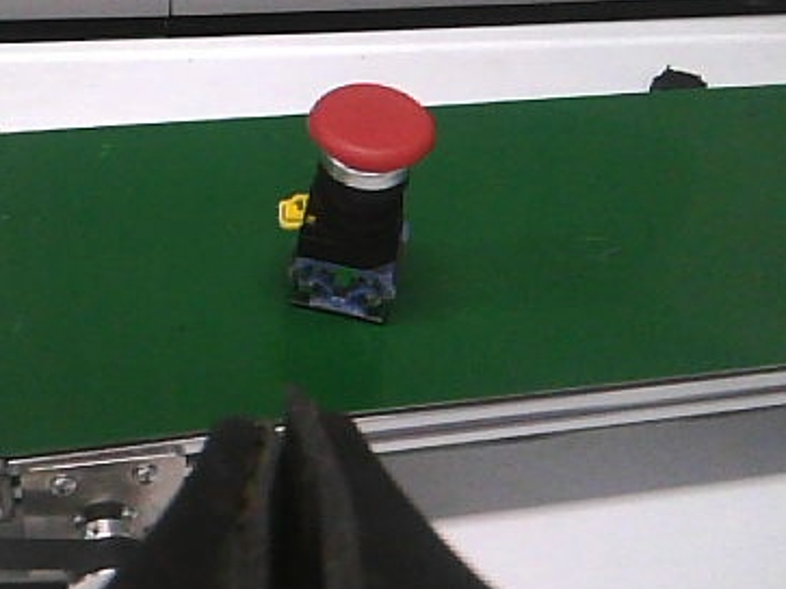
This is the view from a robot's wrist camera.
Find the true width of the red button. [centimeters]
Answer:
3.7 cm.
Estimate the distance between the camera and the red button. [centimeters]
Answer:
31.7 cm.
